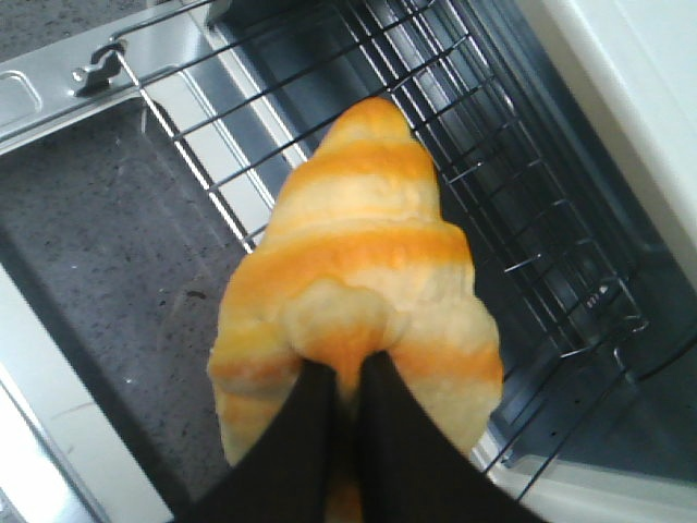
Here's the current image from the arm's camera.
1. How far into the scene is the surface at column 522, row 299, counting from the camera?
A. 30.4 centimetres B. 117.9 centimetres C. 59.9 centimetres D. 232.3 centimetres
A
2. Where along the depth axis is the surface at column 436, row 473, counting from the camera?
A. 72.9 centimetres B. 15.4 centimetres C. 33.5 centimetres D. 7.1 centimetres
D
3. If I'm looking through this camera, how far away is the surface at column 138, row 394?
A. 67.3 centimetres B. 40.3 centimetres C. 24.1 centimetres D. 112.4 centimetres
C
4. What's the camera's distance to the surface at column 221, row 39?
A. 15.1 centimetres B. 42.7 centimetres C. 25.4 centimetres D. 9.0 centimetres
C
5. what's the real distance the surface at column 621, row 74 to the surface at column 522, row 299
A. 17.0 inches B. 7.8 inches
B
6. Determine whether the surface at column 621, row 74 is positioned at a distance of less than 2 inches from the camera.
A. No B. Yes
A
